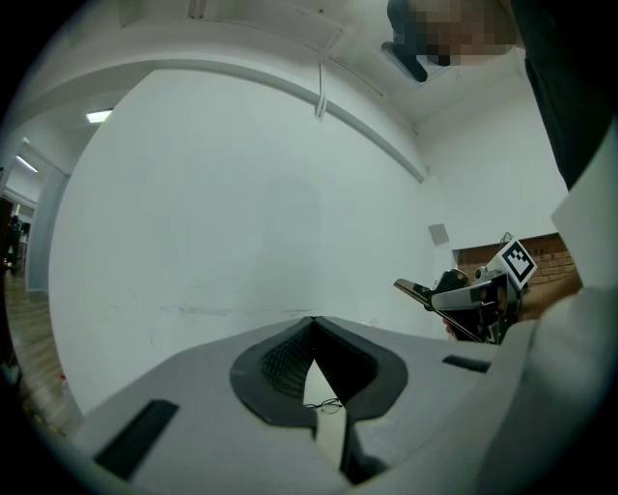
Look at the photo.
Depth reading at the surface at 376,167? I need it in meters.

0.836 m

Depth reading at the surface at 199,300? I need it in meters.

0.341 m

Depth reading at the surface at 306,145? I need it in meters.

0.591 m

